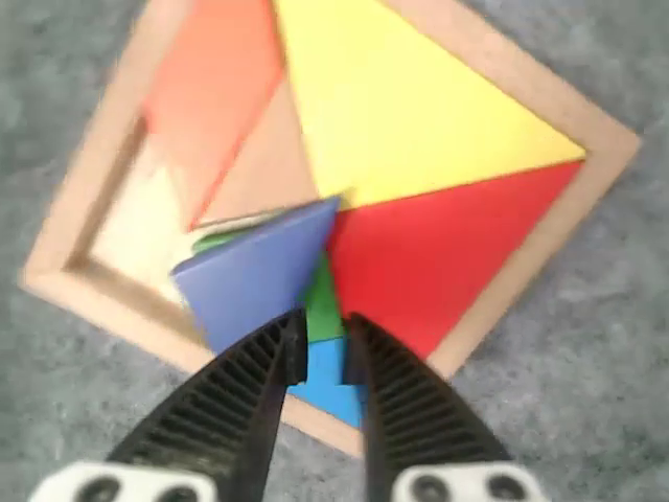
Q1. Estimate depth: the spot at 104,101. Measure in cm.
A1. 12.2

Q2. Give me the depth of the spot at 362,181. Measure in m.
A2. 0.125

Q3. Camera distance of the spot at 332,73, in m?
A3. 0.117

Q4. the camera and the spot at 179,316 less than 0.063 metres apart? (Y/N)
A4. N

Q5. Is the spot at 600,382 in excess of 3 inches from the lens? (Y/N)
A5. Y

